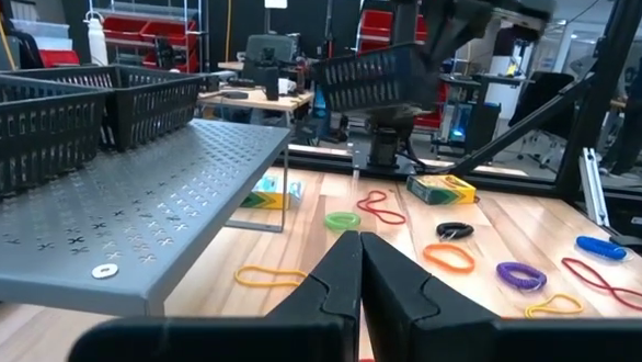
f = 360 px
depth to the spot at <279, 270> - 15.2 inches
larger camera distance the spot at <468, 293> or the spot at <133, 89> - The spot at <468, 293>
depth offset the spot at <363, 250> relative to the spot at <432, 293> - 1.0 inches
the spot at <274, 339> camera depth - 1.4 inches
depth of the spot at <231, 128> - 16.2 inches
